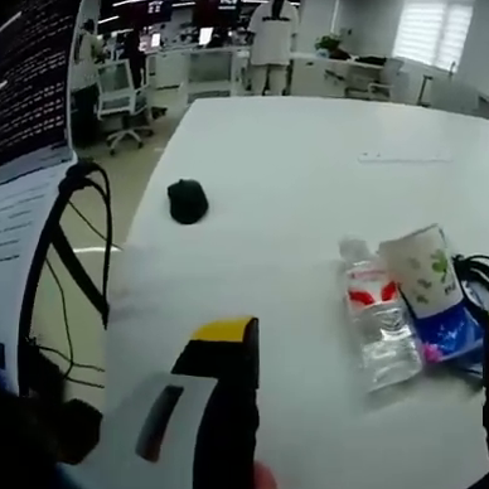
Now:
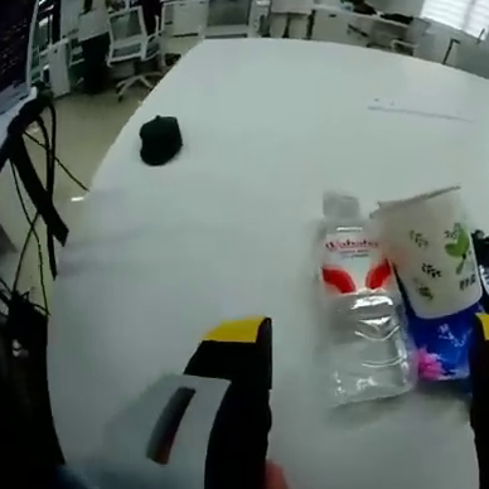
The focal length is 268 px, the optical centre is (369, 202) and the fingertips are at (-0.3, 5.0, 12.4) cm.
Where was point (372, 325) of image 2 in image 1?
[387, 328]
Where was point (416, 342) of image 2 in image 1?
[421, 337]
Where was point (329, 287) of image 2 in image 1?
[355, 304]
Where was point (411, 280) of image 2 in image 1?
[411, 292]
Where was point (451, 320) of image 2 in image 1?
[444, 318]
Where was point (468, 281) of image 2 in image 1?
[450, 288]
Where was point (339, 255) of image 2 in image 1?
[360, 280]
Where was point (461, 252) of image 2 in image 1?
[443, 268]
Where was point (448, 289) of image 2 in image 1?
[437, 294]
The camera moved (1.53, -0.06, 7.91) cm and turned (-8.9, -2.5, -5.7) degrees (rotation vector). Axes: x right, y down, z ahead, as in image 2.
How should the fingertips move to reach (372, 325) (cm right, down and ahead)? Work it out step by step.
Match in image 1: (387, 328)
Lens distortion: too large to triangulate
Estimated depth ≈ 16.1 cm
Right of the camera ≈ 0.2 cm
Down from the camera ≈ 8.0 cm
From the fingertips = (right, down, depth) - fingertips = (0.2, 8.0, 16.1) - (-0.3, 5.0, 12.4) = (0.5, 3.0, 3.7) cm
Between the fingers? no
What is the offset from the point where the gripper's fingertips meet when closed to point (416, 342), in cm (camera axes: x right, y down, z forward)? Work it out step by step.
Match in image 1: (421, 337)
Lens distortion: too large to triangulate
Estimated depth ≈ 17.5 cm
Right of the camera ≈ 3.4 cm
Down from the camera ≈ 10.2 cm
From the fingertips = (right, down, depth) - fingertips = (3.4, 10.2, 17.5) - (-0.3, 5.0, 12.4) = (3.7, 5.2, 5.1) cm
Between the fingers? no
